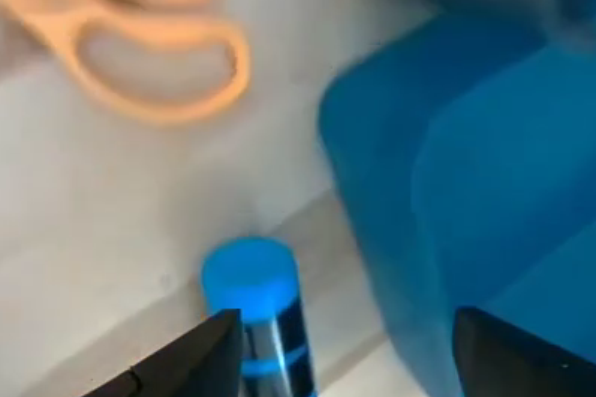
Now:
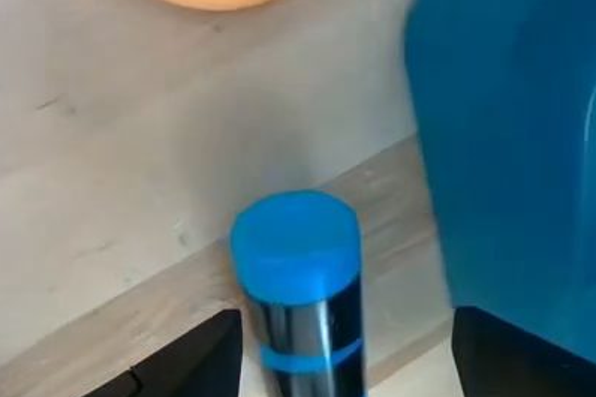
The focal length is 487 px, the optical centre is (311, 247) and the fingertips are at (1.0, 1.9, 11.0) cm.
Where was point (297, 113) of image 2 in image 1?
[244, 182]
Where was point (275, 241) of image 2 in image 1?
[233, 278]
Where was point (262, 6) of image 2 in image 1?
[216, 113]
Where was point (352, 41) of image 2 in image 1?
[281, 128]
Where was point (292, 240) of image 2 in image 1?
[245, 276]
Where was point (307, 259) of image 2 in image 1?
[257, 290]
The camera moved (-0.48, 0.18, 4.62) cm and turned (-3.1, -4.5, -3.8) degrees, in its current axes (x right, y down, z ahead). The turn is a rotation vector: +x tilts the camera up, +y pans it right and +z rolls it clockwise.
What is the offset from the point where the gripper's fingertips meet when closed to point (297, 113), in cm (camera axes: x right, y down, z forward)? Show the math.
Match in image 1: (244, 182)
Lens distortion: small
Without the rotation = (244, 182) rotated by (3.1, 4.5, 3.8) degrees = (288, 152)
Parallax in y = 152 - 113 = 39 px
Pixels from centre = 152 - 247 = -95 px
Depth = (focal length * move down - pixels from centre * move ahead) / parallax = (487 * 0.18 - (-95) * 4.62) / 39 = (87.66 - (-438.9)) / 39 = 526.56 / 39 = 13.5 cm
Right of the camera = (x - centre x) * depth / focal length = (297 - 311) * 13.5 / 487 = -0.4 cm
Down from the camera = (y - centre y) * depth / focal length = (113 - 247) * 13.5 / 487 = -3.7 cm
Offset = (right, down, depth) - fingertips = (-0.4, -3.7, 13.5) - (1.0, 1.9, 11.0) = (-1.4, -5.6, 2.5) cm
Between the fingers? no
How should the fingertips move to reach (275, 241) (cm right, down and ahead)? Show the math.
Match in image 1: (233, 278)
Lens distortion: small
Without the rotation = (233, 278) rotated by (3.1, 4.5, 3.8) degrees = (271, 248)
Parallax in y = 248 - 241 = 7 px, too small to triangulate
Estimated depth: about 11.8 cm
Right of the camera = (x - centre x) * depth / focal length = (275 - 311) * 11.8 / 487 = -0.9 cm
Down from the camera = (y - centre y) * depth / focal length = (241 - 247) * 11.8 / 487 = -0.1 cm
Offset = (right, down, depth) - fingertips = (-0.9, -0.1, 11.8) - (1.0, 1.9, 11.0) = (-1.9, -2.0, 0.8) cm
Between the fingers? maybe
